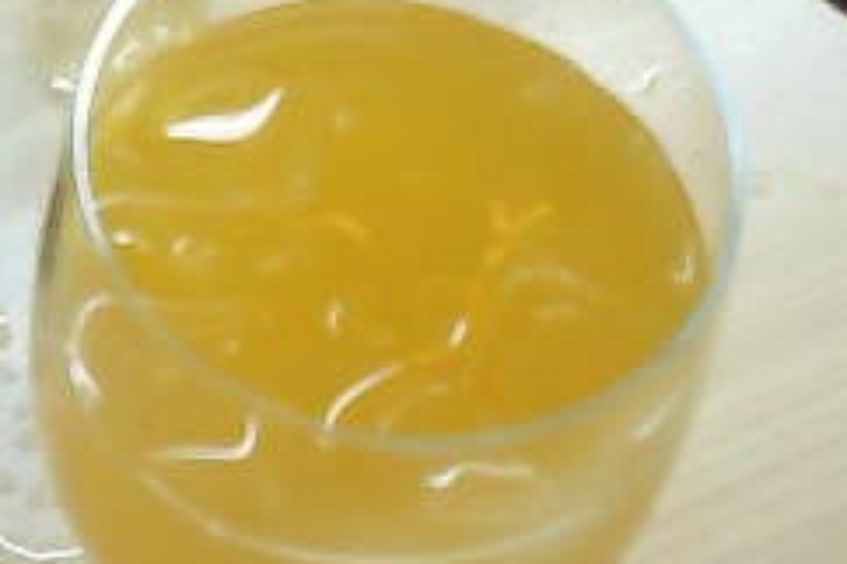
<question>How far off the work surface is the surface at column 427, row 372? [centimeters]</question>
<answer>~17.7 cm</answer>
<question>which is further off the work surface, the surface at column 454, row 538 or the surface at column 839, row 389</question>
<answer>The surface at column 454, row 538</answer>
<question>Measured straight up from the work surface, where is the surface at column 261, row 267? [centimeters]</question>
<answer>~17.7 cm</answer>
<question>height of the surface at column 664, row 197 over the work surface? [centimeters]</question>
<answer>~17.9 cm</answer>
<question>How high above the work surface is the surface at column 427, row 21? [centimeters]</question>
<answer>~18.0 cm</answer>
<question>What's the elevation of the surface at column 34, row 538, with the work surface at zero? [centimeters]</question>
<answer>~0.0 cm</answer>
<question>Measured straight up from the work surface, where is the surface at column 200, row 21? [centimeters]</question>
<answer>~18.2 cm</answer>
